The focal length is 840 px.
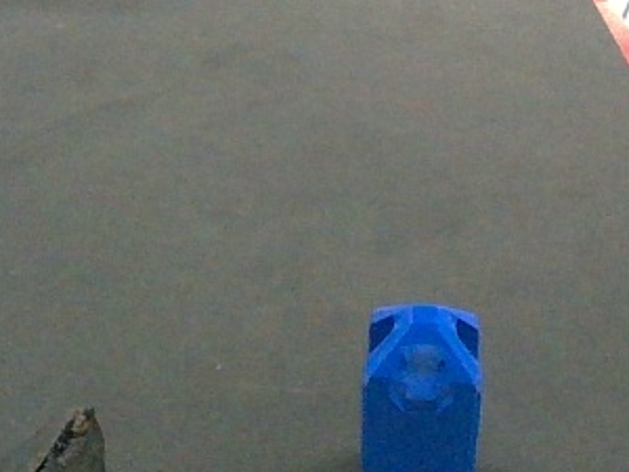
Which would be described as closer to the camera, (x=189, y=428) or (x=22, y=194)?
(x=189, y=428)

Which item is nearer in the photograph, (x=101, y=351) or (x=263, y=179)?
(x=101, y=351)

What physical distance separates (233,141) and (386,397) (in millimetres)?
440

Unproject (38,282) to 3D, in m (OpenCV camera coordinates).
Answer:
(-0.170, 0.029, 0.532)

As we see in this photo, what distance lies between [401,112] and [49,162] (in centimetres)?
31.5

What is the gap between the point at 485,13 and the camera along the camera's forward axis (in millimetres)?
1061

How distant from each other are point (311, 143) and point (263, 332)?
0.279m

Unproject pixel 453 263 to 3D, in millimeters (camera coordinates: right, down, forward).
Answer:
(91, 18, 540)

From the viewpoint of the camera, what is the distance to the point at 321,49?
94.4 centimetres

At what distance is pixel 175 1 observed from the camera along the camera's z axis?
43.90 inches

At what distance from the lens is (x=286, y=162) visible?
685 mm

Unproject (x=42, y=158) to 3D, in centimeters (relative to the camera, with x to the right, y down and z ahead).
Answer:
(-21.8, -6.3, 69.5)

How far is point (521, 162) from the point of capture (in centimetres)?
68.3

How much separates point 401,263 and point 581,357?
0.448ft

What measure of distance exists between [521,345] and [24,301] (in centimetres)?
29.3

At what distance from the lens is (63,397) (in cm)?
43.3

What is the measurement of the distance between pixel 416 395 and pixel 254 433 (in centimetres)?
11.5

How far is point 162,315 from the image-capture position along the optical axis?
495 mm

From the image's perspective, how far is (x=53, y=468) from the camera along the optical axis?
0.283 feet

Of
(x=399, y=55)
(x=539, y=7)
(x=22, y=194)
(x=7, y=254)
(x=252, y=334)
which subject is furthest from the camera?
(x=539, y=7)

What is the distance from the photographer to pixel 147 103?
2.633 feet

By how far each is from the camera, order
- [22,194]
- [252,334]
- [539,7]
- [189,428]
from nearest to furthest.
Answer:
1. [189,428]
2. [252,334]
3. [22,194]
4. [539,7]
